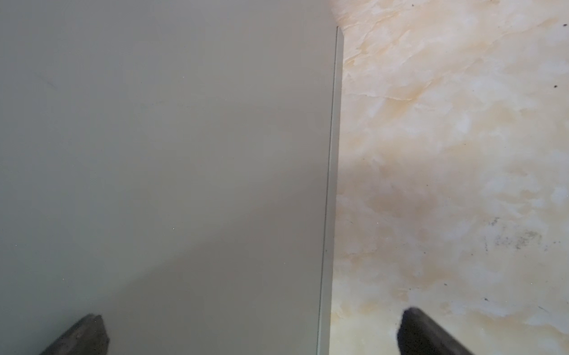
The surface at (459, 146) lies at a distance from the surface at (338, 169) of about 108 millimetres.
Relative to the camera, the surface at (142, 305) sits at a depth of 112 millimetres.
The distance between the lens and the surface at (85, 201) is 94 millimetres.
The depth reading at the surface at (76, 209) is 92 millimetres.
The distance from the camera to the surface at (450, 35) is 339 millimetres.
